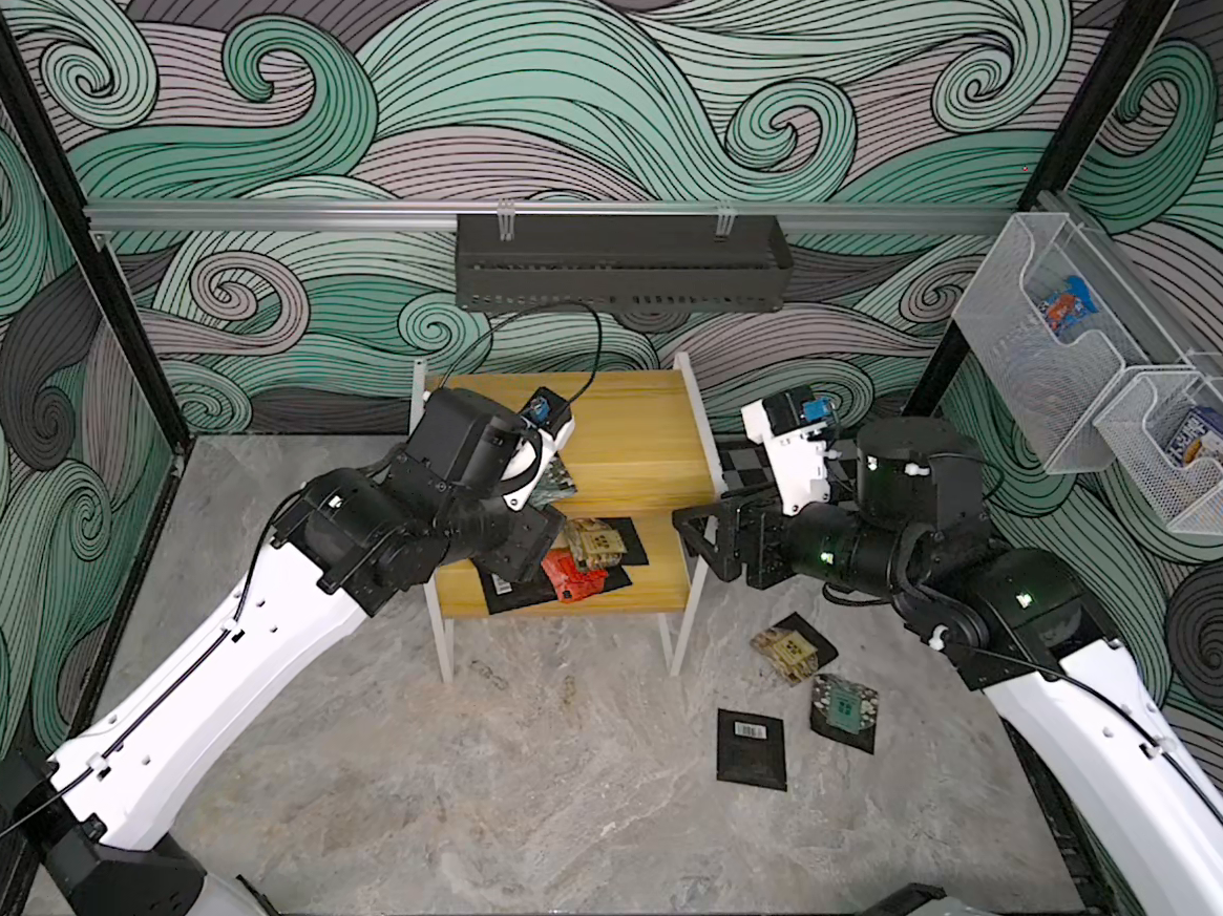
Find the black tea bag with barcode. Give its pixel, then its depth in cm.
(751, 747), 90.5 cm
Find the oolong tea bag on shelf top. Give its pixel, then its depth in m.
(786, 654), 0.976 m
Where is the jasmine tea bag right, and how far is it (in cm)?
(845, 711), 92.9 cm
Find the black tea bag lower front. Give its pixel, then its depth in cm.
(542, 589), 85.2 cm
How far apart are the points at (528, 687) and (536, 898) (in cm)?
24.1
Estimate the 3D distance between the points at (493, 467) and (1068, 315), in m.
0.74
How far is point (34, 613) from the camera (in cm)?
91.0
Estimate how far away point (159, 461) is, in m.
1.23
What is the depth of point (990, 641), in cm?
44.1
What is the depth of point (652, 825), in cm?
85.0
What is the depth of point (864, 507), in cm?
50.7
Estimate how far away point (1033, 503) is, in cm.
98.9
